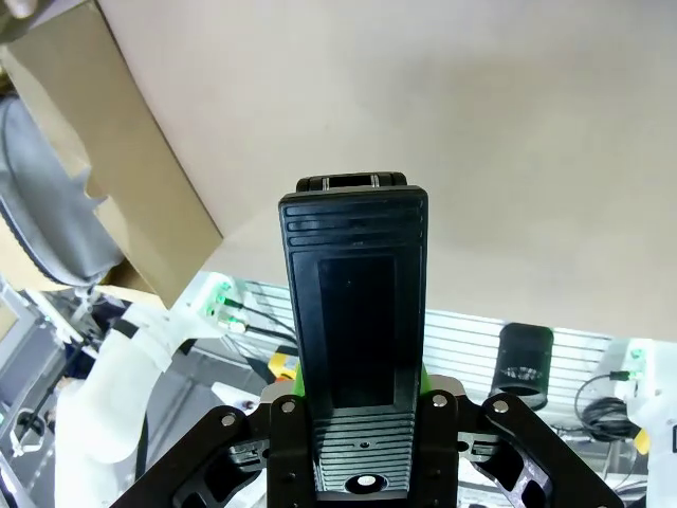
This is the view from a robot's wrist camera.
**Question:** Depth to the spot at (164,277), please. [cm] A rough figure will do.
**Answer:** 29 cm

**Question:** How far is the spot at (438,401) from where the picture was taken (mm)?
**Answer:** 106 mm

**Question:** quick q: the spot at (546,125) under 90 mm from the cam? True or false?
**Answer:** false

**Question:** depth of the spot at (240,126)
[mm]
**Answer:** 240 mm

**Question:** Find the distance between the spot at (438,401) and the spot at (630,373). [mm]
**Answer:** 461 mm

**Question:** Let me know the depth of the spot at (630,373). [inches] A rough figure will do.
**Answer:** 15 in

